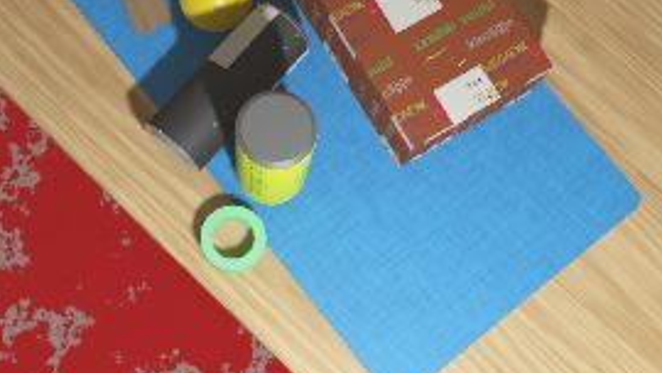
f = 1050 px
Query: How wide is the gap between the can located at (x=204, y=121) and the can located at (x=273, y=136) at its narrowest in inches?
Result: 0.4 in
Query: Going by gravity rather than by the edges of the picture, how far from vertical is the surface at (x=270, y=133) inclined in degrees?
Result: 90 degrees
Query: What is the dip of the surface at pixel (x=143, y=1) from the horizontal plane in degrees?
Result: 0 degrees
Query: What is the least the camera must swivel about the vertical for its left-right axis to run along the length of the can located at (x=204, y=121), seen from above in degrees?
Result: 50 degrees
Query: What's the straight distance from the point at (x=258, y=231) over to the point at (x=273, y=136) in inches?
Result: 4.9 in
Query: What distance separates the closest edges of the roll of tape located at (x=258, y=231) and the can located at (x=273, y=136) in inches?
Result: 0.4 in
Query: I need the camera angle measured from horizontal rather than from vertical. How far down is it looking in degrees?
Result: 78 degrees
